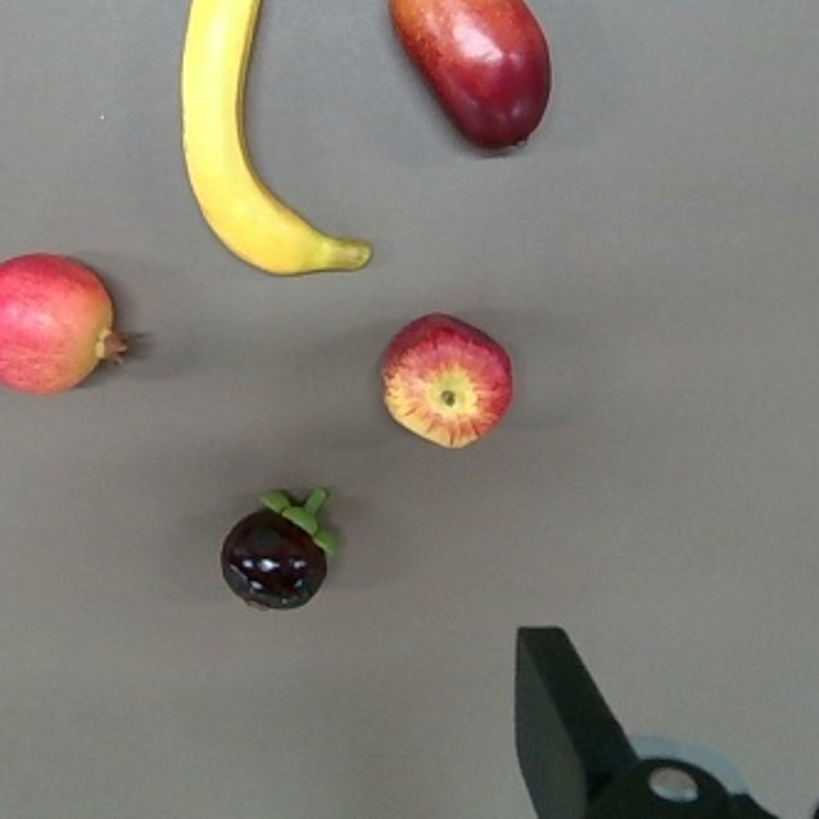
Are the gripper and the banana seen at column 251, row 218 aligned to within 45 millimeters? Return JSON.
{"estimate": false}

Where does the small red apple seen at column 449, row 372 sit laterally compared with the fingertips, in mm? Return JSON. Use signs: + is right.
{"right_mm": 88}

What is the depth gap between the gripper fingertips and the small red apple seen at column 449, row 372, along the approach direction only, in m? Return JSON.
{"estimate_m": 0.341}

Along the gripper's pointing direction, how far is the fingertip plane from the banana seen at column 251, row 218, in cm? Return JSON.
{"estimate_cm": 36.8}

